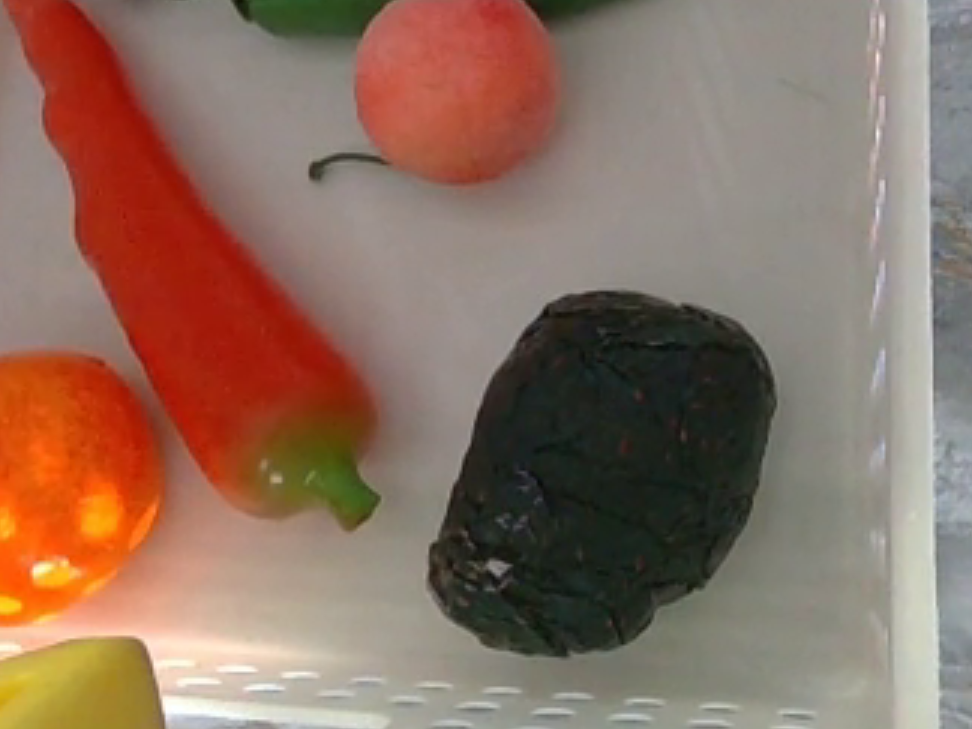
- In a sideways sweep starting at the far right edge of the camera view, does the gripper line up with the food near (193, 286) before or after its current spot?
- after
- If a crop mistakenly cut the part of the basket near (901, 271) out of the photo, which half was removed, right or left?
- right
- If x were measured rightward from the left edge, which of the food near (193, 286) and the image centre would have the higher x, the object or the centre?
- the centre
